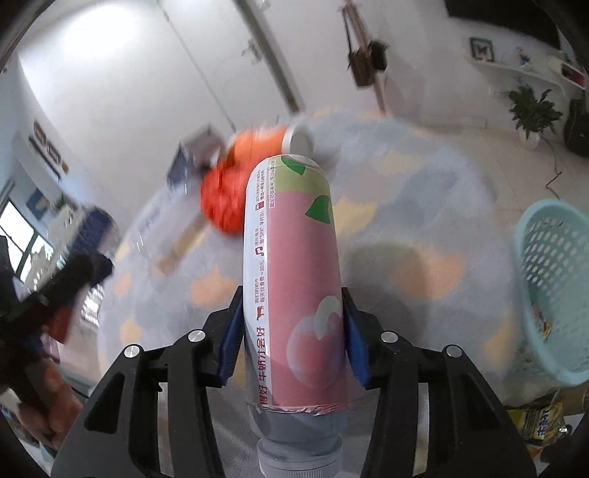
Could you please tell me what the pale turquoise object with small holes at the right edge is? A plastic basket
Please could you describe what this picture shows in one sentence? A black gripper holds a pink-labelled bottle above a table with a patterned grey, orange and yellow covering, with a few other items on the table and a turquoise basket to the right.
Is the orange can at pixel 291,137 nearer the camera than the surface at 311,351, or is it the reverse? The surface at 311,351.
Find the real distance, not the image one, between the surface at 276,217 and the orange can at pixel 291,137. Report lengths in m. No need to be exact. approx 0.16 m
Which is more close to camera, the table at pixel 412,205 or the pink peach-drink bottle at pixel 295,279? The pink peach-drink bottle sits closer.
Distance from the pink peach-drink bottle at pixel 295,279 to the table at pixel 412,205, in m? No need to be exact. About 0.15 m.
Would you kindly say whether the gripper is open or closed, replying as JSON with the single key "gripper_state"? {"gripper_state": "closed"}
